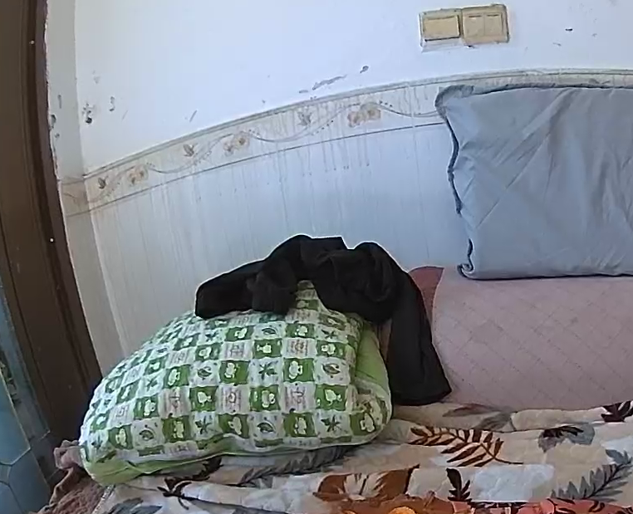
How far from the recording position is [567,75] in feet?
2.931

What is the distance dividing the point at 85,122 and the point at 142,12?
1.086 feet

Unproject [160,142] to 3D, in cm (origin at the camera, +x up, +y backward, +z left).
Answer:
(30.4, -124.5, 40.4)

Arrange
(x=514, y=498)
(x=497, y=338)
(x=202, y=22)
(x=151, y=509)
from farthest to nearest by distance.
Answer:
1. (x=202, y=22)
2. (x=497, y=338)
3. (x=151, y=509)
4. (x=514, y=498)

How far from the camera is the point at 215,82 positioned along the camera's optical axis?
3.838ft

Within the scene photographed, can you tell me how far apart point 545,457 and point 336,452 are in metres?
0.314

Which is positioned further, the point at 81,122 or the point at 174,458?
the point at 81,122

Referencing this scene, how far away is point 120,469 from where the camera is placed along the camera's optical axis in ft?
2.380

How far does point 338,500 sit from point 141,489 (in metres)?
0.347

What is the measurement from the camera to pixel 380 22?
102.1 cm

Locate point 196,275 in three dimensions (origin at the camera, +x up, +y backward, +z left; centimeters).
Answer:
(-3.4, -127.6, 30.5)

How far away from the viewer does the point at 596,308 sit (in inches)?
28.81

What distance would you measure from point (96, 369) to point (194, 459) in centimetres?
73.6

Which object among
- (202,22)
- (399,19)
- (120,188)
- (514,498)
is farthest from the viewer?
(120,188)

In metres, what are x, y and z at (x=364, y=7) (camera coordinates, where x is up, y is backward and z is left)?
(0.554, -1.027, -0.065)

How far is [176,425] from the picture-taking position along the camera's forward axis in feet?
2.340

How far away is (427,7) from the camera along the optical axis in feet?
3.221

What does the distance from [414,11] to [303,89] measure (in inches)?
11.34

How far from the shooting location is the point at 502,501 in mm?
529

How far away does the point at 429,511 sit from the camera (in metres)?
0.542

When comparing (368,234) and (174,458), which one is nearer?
(174,458)

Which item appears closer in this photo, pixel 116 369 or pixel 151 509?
pixel 151 509

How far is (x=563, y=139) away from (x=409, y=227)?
368mm
